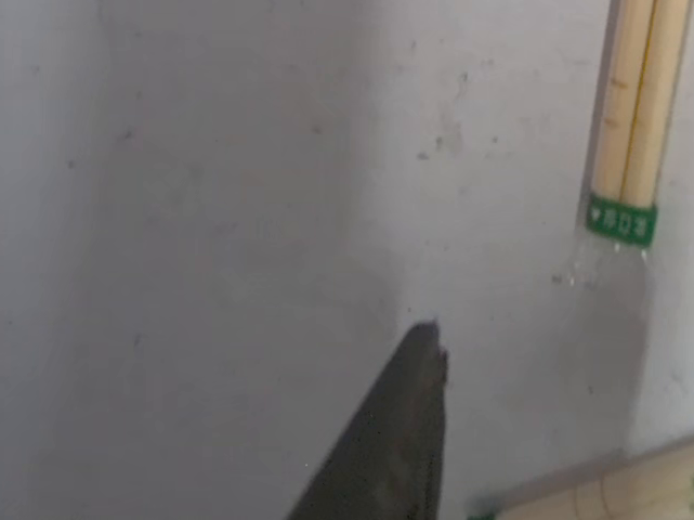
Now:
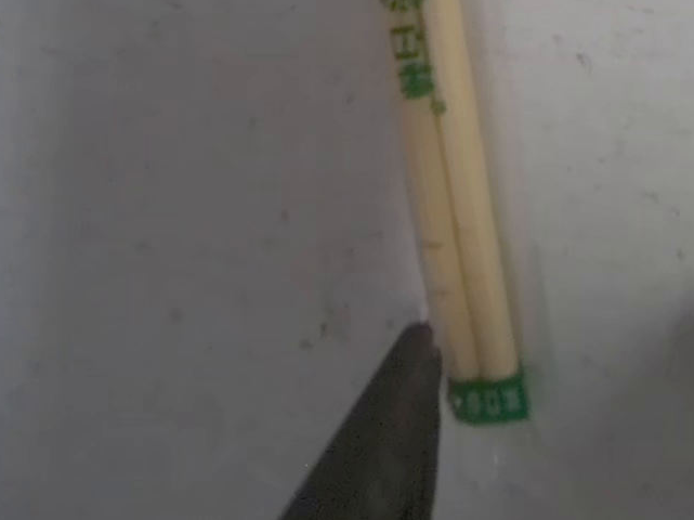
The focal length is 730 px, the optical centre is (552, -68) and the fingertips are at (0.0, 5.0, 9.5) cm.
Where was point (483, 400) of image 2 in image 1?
[617, 219]
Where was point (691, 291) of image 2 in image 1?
out of view
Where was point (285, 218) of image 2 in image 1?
[414, 48]
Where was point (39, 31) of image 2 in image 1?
out of view
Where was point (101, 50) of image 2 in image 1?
out of view
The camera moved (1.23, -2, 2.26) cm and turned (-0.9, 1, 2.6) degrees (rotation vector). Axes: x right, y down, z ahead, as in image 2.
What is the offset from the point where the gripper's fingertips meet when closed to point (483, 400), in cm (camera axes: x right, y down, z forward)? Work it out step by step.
In image 1: (617, 219)
Lens distortion: small
With the camera's turn undone = (617, 219) rotated by (0.9, -1, -2.6) degrees = (616, 202)
Shift in y = 202 - 400 = -198 px
Pixels from centre = 202 - (-68) = 270 px
Depth = (focal length * move down - pixels from centre * move ahead) / shift = (730 * (-2) - 270 * 2.26) / (-198) = (-1460 - 610.2) / (-198) = -2070.2 / (-198) = 10.5 cm
Right of the camera ≈ -1.0 cm
Down from the camera ≈ 6.3 cm
From the fingertips = (right, down, depth) - fingertips = (-1.0, 6.3, 10.5) - (0.0, 5.0, 9.5) = (-1.0, 1.3, 1.0) cm
Is that point where the fingertips would close? maybe
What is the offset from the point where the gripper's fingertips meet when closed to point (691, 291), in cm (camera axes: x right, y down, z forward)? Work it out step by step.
In image 1: out of view, so can't triangulate
Depth ≈ 9.7 cm
Right of the camera ≈ 1.8 cm
Down from the camera ≈ 4.4 cm
From the fingertips = (right, down, depth) - fingertips = (1.8, 4.4, 9.7) - (0.0, 5.0, 9.5) = (1.8, -0.6, 0.2) cm
Is that point where the fingertips would close? yes
